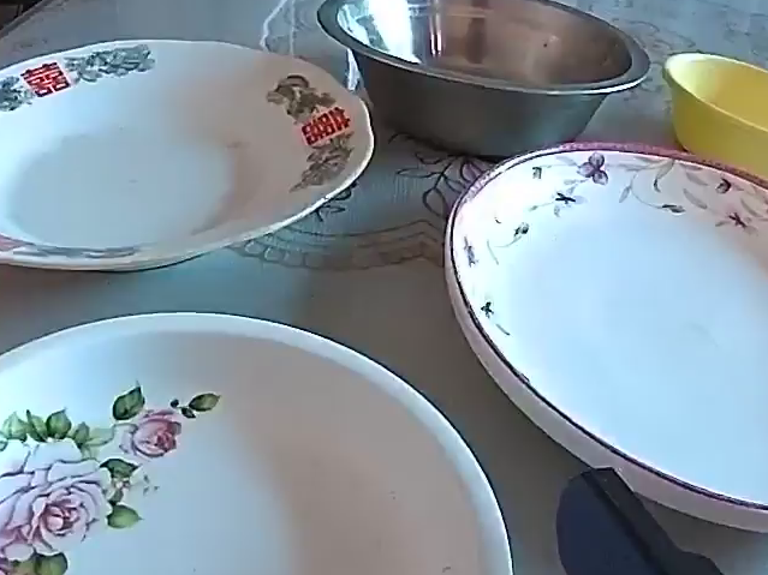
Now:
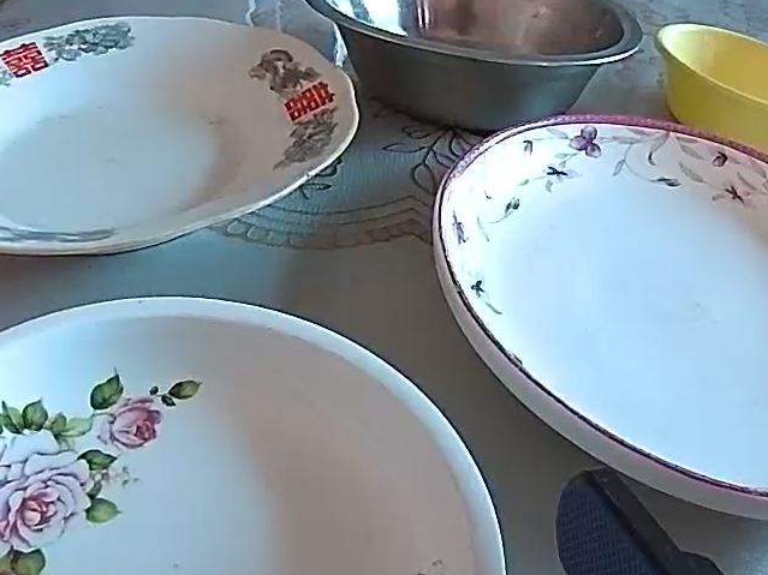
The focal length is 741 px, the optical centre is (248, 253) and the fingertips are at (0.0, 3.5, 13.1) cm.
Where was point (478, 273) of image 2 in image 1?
[488, 295]
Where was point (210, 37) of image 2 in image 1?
[229, 61]
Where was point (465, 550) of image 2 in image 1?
[473, 556]
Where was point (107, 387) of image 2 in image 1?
[129, 398]
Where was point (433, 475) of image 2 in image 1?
[443, 486]
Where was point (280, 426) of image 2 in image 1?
[296, 439]
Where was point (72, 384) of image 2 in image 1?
[95, 395]
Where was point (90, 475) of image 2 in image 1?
[112, 483]
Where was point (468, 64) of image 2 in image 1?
[479, 91]
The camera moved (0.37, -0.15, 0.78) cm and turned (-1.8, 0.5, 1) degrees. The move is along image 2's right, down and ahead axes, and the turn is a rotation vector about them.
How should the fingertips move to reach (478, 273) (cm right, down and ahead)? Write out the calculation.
Same point in image 1: (488, 295)
Lens distortion: small
Without the rotation = (488, 295) rotated by (1.8, -0.5, -1) degrees = (481, 267)
Parallax in y = 267 - 273 = -6 px, too small to triangulate
Depth ≈ 24.2 cm
Right of the camera ≈ 7.8 cm
Down from the camera ≈ 0.7 cm
From the fingertips = (right, down, depth) - fingertips = (7.8, 0.7, 24.2) - (0.0, 3.5, 13.1) = (7.8, -2.8, 11.1) cm
Between the fingers? no
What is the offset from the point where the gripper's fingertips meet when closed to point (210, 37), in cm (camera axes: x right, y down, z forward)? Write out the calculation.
Same point in image 1: (229, 61)
Lens distortion: small
Without the rotation = (229, 61) rotated by (1.8, -0.5, -1) degrees = (219, 36)
Parallax in x = 219 - 210 = 9 px, too small to triangulate
Depth ≈ 35.2 cm
Right of the camera ≈ -1.8 cm
Down from the camera ≈ -10.6 cm
From the fingertips = (right, down, depth) - fingertips = (-1.8, -10.6, 35.2) - (0.0, 3.5, 13.1) = (-1.8, -14.1, 22.1) cm
Between the fingers? no
